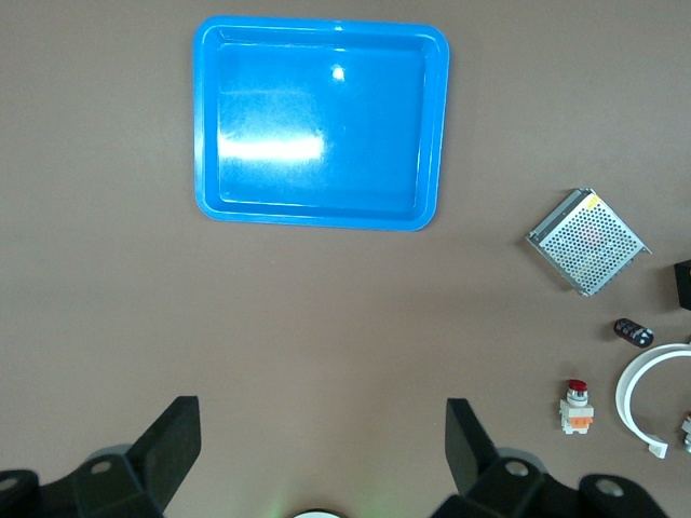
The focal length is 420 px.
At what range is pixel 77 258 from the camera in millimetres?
628

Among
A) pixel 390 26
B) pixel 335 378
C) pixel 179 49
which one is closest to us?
pixel 390 26

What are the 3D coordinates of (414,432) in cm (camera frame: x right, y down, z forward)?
(10.5, 27.2, 67.2)

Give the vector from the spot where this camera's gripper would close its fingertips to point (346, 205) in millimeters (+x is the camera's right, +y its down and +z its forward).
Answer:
(6, -146, 439)

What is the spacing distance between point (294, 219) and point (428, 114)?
231 mm

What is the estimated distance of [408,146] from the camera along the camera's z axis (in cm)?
58.6

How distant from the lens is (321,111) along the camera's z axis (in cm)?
58.0

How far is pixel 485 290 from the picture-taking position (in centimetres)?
62.5

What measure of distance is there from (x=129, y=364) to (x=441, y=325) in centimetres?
49.4

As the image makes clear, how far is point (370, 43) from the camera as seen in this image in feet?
1.82

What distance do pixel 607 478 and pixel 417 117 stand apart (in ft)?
1.78

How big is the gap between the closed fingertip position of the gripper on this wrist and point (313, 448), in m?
0.57

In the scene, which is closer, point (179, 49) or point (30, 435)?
point (179, 49)

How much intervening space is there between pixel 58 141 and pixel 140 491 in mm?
667

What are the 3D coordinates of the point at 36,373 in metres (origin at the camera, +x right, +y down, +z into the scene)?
(-0.503, 0.178, 0.667)

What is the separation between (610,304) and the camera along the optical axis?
62.5cm

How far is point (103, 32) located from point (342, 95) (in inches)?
13.29

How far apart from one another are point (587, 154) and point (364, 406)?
49.8 centimetres

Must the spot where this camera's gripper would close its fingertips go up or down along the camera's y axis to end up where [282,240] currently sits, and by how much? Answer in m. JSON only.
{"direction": "up", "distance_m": 0.097}

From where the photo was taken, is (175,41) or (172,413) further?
(175,41)

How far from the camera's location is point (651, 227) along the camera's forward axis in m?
0.60

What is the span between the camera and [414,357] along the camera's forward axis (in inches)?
25.50

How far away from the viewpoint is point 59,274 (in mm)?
634

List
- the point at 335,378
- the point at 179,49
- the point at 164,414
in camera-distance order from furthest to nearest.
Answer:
the point at 335,378, the point at 179,49, the point at 164,414

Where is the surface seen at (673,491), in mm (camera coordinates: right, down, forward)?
(532, 374, 684)

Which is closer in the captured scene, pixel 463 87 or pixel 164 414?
pixel 164 414

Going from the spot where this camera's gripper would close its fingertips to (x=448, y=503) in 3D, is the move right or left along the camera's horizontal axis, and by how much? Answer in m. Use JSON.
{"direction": "right", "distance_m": 0.031}
